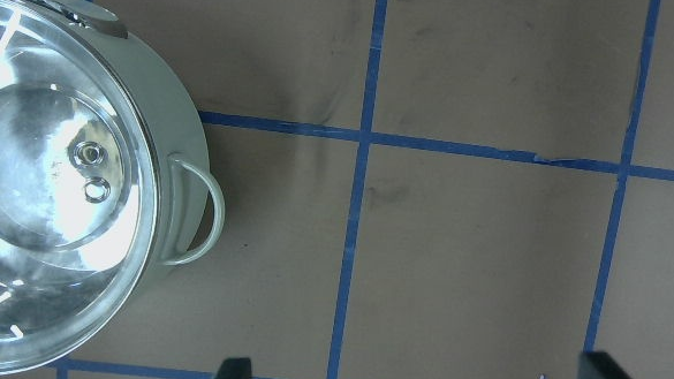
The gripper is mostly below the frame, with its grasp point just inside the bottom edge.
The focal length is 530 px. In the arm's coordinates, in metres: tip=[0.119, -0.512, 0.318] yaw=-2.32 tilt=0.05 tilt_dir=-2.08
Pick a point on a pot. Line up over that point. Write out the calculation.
Pot: pixel (106, 180)
Spot straight below the gripper: (370, 204)
Offset right in the image ~ -0.190 m
Offset up in the image ~ 0.036 m
Image right, in the arm's axes = (cos(yaw), sin(yaw)) = (cos(-2.32), sin(-2.32)) = (-0.681, -0.732)
Image up, in the arm's axes = (-sin(yaw), cos(yaw)) = (0.732, -0.681)
Move = offset right * image right + offset up * image up = -0.190 * (-0.681, -0.732) + 0.036 * (0.732, -0.681) = (0.156, 0.115) m
New position = tip + move = (0.119, -0.512) + (0.156, 0.115) = (0.275, -0.397) m
Distance to move = sqrt(0.156**2 + 0.115**2) = 0.194 m
Lined up already (within 0.02 m)? 0.194 >= 0.02, so no
